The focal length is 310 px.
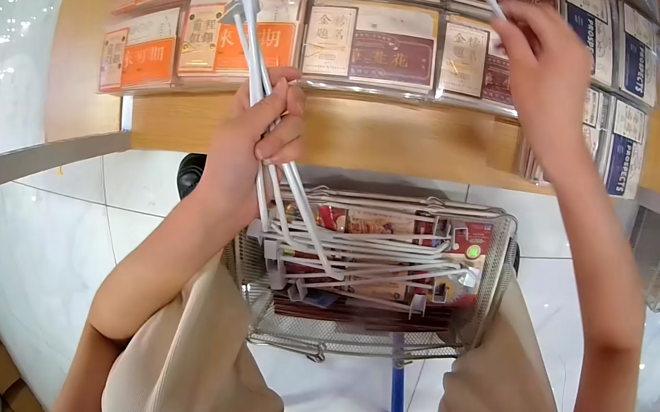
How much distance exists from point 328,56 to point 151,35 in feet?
0.752

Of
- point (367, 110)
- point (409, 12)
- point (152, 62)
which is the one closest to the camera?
point (409, 12)

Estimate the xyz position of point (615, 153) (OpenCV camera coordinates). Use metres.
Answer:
(0.387, -0.069, 0.286)

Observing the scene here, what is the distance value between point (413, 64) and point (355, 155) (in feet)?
0.512

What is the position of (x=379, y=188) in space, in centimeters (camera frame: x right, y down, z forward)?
(8.6, -3.0, 52.9)

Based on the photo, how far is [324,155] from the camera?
1.399 ft

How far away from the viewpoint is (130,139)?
435 mm

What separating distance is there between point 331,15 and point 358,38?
0.042 m

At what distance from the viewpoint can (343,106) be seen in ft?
1.327

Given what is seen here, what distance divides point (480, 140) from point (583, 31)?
0.694ft

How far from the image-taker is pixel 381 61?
0.975 ft

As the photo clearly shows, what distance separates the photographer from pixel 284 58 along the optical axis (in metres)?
0.294

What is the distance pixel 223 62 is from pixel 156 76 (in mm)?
97

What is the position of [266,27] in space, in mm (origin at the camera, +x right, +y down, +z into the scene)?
(-74, -187, 287)

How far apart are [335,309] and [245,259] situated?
155 mm

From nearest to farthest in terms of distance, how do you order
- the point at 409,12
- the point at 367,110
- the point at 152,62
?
the point at 409,12 < the point at 152,62 < the point at 367,110

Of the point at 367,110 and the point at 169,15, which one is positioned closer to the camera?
the point at 169,15

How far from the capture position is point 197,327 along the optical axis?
21.0 centimetres

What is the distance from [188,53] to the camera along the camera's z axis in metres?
0.301

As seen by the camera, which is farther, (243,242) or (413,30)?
(243,242)

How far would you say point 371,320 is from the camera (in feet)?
1.525

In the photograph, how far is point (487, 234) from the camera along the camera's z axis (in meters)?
0.387
